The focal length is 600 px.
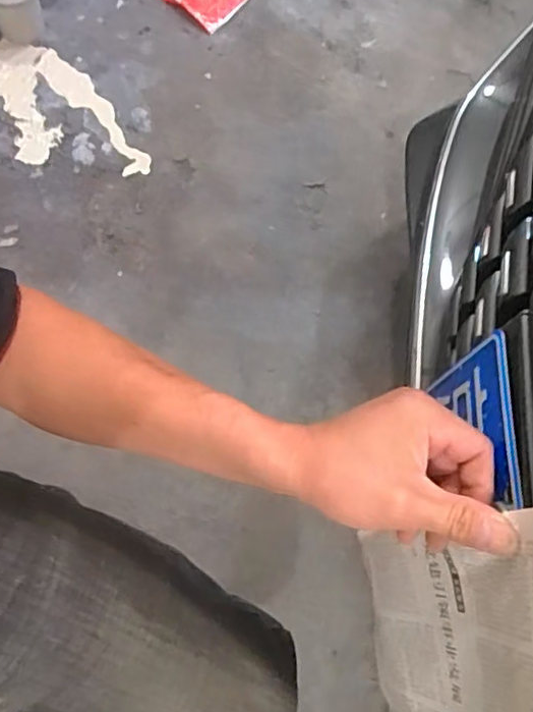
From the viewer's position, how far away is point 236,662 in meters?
0.493

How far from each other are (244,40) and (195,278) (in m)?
0.516

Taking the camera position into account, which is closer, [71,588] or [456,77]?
[71,588]

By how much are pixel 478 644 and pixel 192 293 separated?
2.304 feet

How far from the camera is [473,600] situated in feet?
1.196

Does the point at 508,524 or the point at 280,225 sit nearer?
the point at 508,524

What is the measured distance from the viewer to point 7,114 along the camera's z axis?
103.5cm

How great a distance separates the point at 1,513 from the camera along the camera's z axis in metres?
0.486

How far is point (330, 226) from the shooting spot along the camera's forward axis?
1015mm

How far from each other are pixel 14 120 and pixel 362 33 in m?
0.675

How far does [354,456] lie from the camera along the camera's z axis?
1.121 ft

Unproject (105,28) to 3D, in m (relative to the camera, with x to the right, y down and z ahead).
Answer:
(-0.296, -0.600, 1.111)

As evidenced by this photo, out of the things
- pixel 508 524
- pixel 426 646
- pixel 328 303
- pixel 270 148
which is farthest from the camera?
pixel 270 148

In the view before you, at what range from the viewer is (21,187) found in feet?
3.266

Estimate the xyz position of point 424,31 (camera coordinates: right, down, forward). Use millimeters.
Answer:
(314, -644, 1207)

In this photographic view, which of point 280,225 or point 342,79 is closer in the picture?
point 280,225

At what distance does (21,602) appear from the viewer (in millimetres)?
443

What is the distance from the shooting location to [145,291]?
3.117ft

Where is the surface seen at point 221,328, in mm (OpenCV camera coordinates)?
(-71, -43, 939)

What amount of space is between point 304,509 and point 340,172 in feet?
1.930

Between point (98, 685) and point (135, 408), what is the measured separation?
22.2 cm

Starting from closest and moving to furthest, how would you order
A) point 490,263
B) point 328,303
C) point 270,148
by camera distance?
1. point 490,263
2. point 328,303
3. point 270,148

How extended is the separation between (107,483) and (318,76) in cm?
82.6
